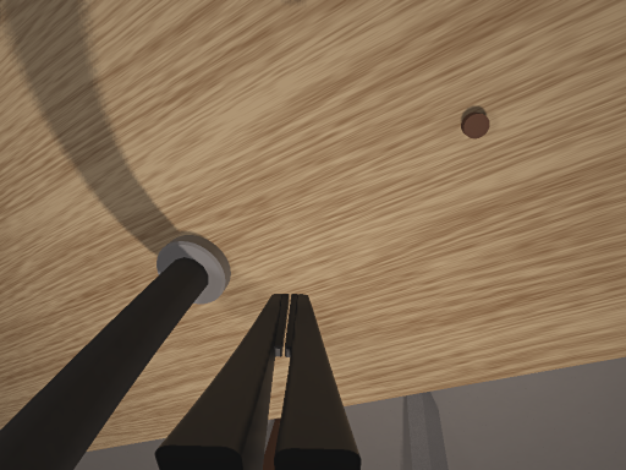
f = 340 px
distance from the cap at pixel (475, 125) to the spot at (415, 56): 78mm.
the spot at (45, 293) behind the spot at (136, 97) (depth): 155mm.
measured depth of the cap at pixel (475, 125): 294mm.
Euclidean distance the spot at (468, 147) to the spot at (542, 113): 62mm.
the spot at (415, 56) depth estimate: 290mm.
